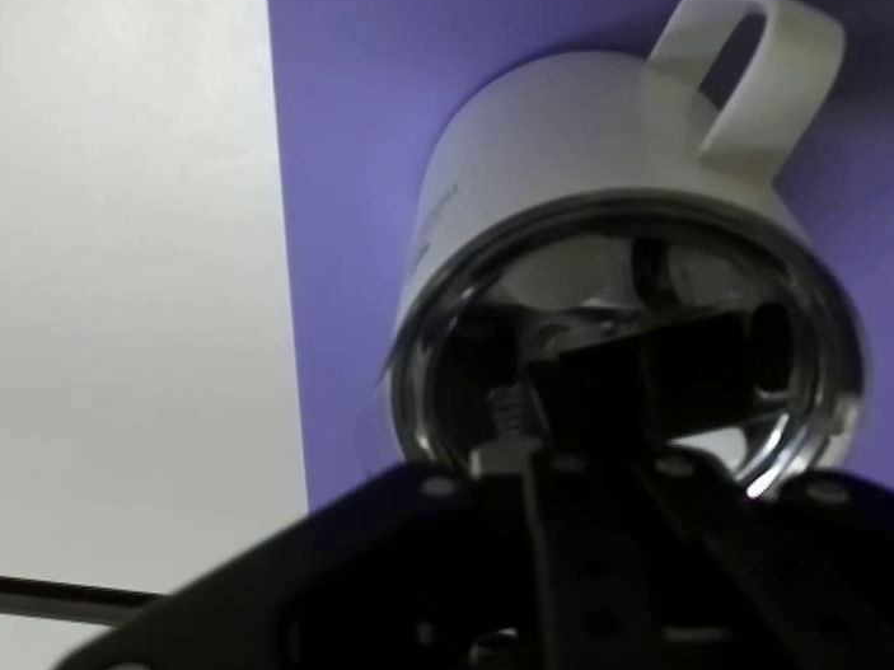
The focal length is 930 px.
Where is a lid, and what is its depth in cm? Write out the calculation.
Position in the image: (636, 327)
Edge pixels: (409, 315), (862, 358)
Apparent size = √((862 − 409)² + (358 − 315)²) = 455 px
True size ≈ 7.8 cm
Depth = focal length × true size / apparent size = 930 × 7.8 / 455 = 15.9 cm
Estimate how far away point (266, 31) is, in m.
0.239
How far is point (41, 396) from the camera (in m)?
0.305
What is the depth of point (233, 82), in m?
0.246
